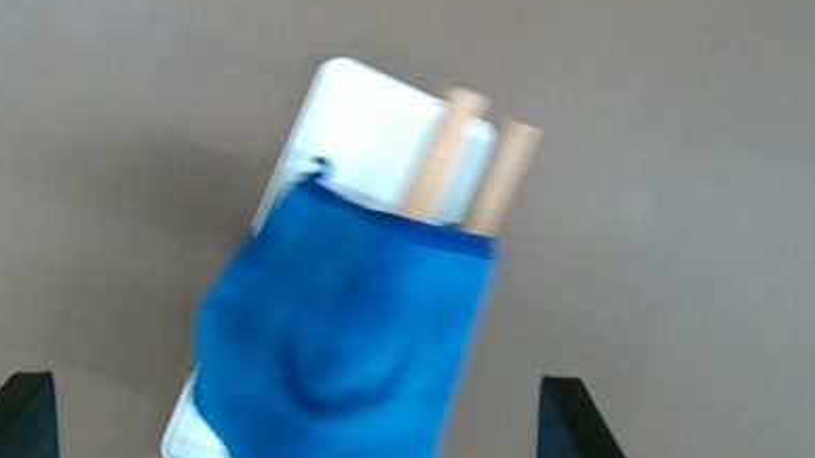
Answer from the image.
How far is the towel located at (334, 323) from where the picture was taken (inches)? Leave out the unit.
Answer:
13.3
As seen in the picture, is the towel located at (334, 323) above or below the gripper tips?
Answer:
above
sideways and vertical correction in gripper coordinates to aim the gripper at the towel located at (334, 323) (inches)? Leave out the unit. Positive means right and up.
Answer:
(0.2, -1.5)
